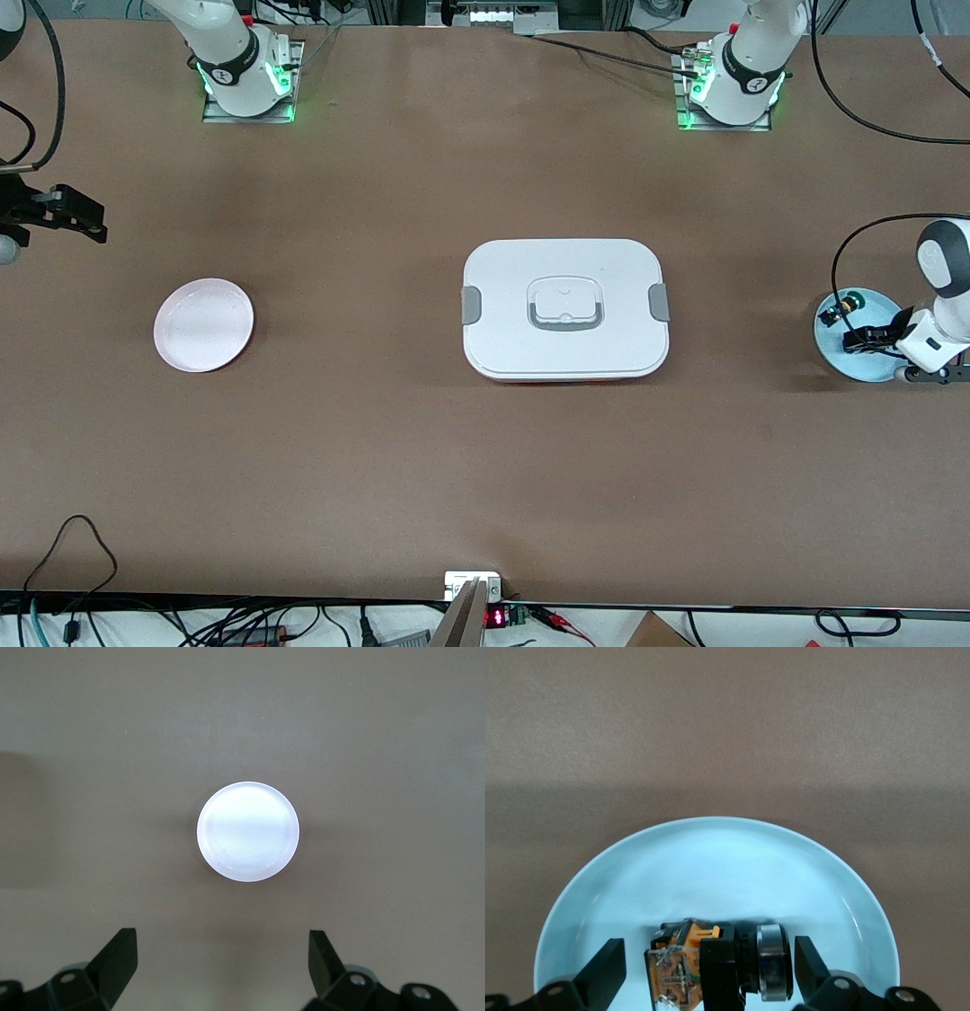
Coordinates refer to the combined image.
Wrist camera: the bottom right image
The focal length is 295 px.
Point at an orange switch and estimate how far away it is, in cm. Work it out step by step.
Position in the image: (721, 972)
Endpoints: (647, 966), (791, 961)
Span in pixels = √((791 - 647)² + (966 - 961)²) = 144 px
Real span ≈ 6.8 cm
Distance = focal length × real span / span in pixels = 295 × 6.8 / 144 = 13.9 cm
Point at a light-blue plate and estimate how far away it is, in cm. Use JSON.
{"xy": [712, 867], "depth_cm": 15.3}
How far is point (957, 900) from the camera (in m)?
0.158
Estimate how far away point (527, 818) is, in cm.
14.9
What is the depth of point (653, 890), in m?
0.155
